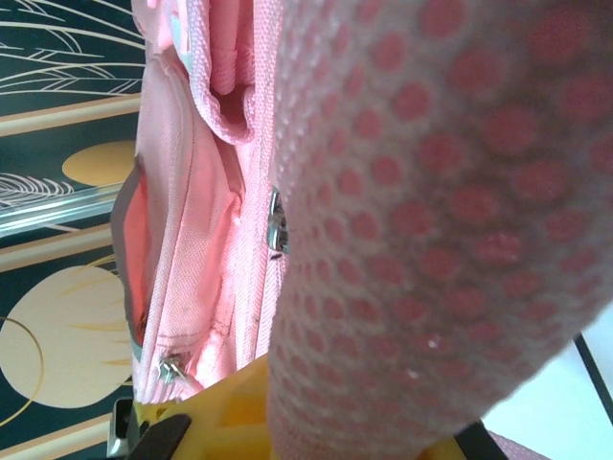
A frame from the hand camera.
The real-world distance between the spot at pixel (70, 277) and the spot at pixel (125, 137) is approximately 310 mm.
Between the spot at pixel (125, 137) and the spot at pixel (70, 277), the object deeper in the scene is the spot at pixel (70, 277).
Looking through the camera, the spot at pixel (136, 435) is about 249 mm away.
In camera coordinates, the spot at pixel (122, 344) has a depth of 706 mm.
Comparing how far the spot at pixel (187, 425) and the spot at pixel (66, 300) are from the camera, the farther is the spot at pixel (66, 300).
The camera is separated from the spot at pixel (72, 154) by 604 mm.
